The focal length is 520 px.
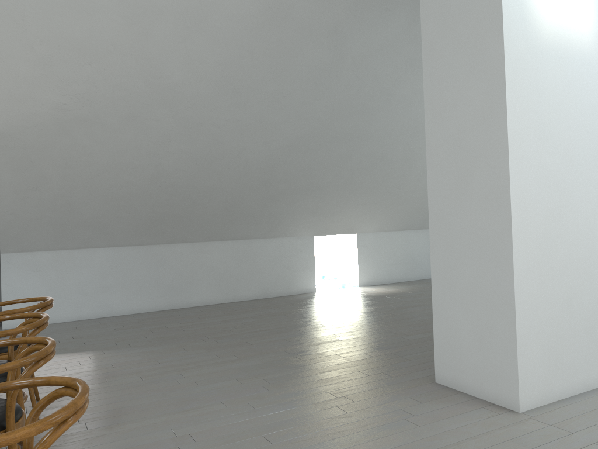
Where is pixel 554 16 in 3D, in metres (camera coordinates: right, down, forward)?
(1.66, -1.25, 3.36)

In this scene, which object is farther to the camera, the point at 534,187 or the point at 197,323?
the point at 197,323

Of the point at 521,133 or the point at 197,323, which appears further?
the point at 197,323

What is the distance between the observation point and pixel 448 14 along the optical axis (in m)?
3.50

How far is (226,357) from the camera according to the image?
4.57m

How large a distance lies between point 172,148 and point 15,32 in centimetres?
196

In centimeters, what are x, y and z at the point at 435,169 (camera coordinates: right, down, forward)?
(96, -28, 364)

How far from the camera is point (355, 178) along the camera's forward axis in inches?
291

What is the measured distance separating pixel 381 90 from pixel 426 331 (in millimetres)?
2784

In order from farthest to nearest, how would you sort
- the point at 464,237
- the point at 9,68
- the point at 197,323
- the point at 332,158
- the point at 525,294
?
the point at 332,158 → the point at 197,323 → the point at 9,68 → the point at 464,237 → the point at 525,294

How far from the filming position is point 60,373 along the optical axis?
4268 mm

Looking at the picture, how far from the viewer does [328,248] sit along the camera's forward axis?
2185 centimetres

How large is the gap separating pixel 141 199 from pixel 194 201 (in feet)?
2.25

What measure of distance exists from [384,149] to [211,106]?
2665 mm

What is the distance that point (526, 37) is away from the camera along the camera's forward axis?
322 centimetres

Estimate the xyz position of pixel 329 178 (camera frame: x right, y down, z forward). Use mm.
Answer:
(418, -421, 7195)

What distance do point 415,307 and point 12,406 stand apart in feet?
17.8

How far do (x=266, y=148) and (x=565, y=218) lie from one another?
3.68m

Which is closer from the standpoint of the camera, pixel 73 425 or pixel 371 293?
pixel 73 425

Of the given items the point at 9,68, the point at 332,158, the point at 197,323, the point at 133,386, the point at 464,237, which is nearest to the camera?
the point at 464,237

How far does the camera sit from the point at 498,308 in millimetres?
3200

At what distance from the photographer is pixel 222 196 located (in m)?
6.73

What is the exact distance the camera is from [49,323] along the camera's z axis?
6.45 meters
